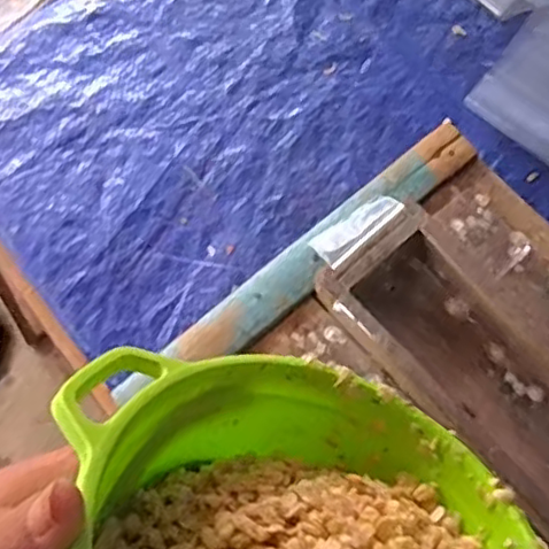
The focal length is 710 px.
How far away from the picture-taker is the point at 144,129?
2.074ft

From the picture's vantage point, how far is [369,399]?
0.372 meters

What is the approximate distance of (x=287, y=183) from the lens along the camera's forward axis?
60.8cm

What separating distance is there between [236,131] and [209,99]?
0.134 feet

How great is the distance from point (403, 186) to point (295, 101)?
165 mm

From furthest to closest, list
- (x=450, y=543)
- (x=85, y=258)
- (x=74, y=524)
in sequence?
(x=85, y=258) → (x=450, y=543) → (x=74, y=524)

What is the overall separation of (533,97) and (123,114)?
36.3 centimetres

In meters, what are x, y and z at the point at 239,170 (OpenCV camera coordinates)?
(-0.028, -0.089, 0.614)

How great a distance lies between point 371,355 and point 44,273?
27.1 cm

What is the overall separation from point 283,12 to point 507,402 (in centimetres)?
41.4

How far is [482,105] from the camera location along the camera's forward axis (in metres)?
0.604

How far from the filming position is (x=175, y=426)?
1.105 feet

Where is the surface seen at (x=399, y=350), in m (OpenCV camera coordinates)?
(0.079, 0.048, 0.447)

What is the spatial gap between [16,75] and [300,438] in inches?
17.88

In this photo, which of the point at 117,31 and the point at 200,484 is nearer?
the point at 200,484

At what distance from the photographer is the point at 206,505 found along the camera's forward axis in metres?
0.331

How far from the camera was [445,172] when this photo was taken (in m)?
0.521

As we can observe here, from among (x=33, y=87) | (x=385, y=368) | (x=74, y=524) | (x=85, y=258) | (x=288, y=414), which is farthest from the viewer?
(x=33, y=87)

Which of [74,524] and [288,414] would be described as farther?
[288,414]

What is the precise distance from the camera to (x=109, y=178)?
2.028ft

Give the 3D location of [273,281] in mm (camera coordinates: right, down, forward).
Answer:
(1, 5, 501)

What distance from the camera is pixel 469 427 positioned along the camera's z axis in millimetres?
429
